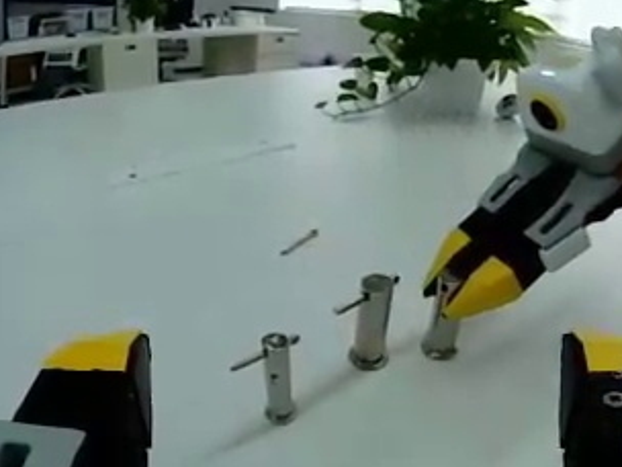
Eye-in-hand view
So which is further, the spot at pixel (17, 21) or the spot at pixel (183, 435)?
(1) the spot at pixel (183, 435)
(2) the spot at pixel (17, 21)
Answer:
2
What is the distance between the camera and the spot at pixel (9, 236)?
(1) 38.1 centimetres
(2) 68.3 centimetres
Answer:
1
Give the depth of the spot at pixel (52, 312) relative to the camera.
(1) 29.8 centimetres
(2) 20.3 centimetres
Answer:
1
In this picture, how far from the camera is the spot at pixel (303, 320)?
(1) 31.9 centimetres
(2) 56.1 centimetres
(3) 98.5 centimetres
(4) 18.2 centimetres
Answer:
1
what is distance of the spot at pixel (9, 78) to the camera
(1) 366.9 centimetres
(2) 207.8 centimetres
Answer:
1
From the spot at pixel (9, 236), how far is the spot at pixel (303, 320)?
(1) 5.5 centimetres
(2) 32.4 centimetres
(3) 17.9 centimetres
(4) 9.9 centimetres
Answer:
2
